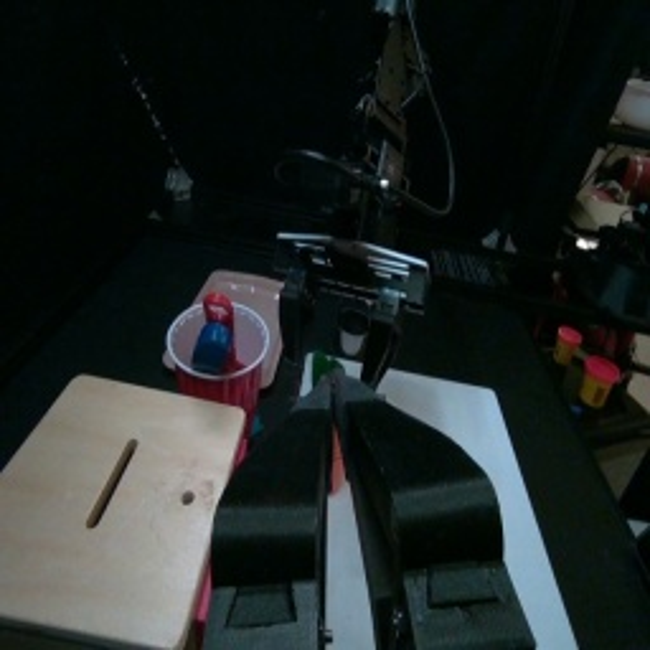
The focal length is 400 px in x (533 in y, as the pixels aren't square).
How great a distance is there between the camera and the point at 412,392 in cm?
50.0

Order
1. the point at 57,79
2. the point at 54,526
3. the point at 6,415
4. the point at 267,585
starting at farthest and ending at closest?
the point at 57,79, the point at 6,415, the point at 54,526, the point at 267,585

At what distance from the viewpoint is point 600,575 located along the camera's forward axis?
14.61 inches

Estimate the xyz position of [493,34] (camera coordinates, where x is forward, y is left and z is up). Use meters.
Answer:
(0.655, -0.278, 0.366)

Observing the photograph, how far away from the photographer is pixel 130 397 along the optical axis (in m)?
0.283

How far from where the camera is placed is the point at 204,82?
28.68 inches

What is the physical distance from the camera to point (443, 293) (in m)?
0.665

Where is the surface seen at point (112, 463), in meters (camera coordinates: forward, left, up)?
(0.246, 0.133, -0.063)

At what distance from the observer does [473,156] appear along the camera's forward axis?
2.436ft

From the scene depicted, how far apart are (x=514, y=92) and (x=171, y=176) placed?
25.53 inches

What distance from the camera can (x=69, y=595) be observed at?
196mm

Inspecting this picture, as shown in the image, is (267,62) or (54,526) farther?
(267,62)

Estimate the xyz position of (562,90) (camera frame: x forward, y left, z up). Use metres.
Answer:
(0.687, -0.412, 0.312)

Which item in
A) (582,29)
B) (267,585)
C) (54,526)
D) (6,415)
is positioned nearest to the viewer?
(267,585)

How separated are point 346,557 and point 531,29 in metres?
0.678

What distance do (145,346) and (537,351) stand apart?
0.549m

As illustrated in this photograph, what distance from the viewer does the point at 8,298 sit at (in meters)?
0.468

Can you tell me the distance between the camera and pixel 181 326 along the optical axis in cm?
36.2

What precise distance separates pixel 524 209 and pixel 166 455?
2.452 feet

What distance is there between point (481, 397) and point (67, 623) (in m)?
0.457

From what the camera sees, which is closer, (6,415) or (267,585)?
(267,585)

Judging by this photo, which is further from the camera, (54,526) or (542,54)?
(542,54)
